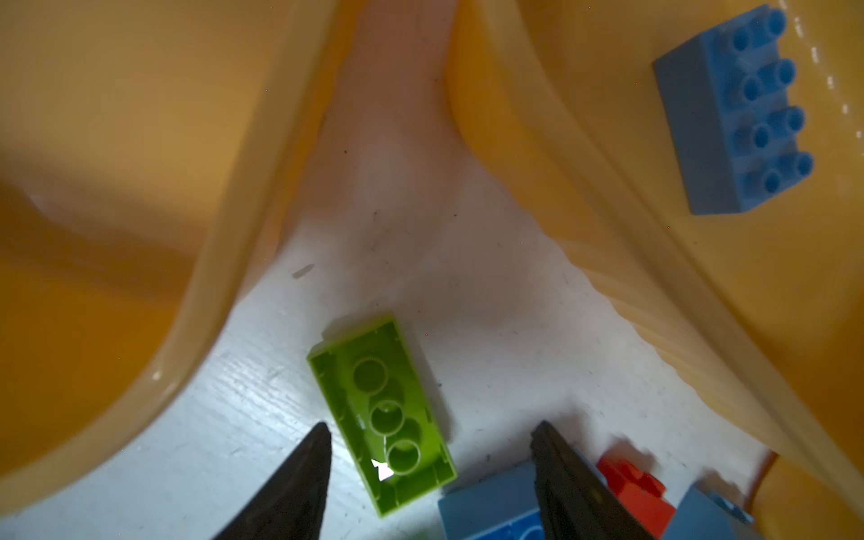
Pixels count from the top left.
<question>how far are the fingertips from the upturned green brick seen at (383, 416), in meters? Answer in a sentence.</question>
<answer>From the fingertips, the distance to the upturned green brick seen at (383, 416) comes to 0.025 m.</answer>
